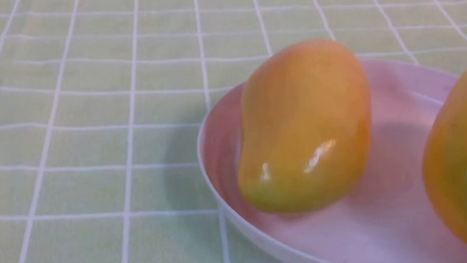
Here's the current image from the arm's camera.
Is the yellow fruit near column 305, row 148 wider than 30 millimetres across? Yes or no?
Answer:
yes
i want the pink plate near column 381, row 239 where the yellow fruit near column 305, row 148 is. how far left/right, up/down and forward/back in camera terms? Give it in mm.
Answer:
left by 40 millimetres, up by 41 millimetres and back by 24 millimetres
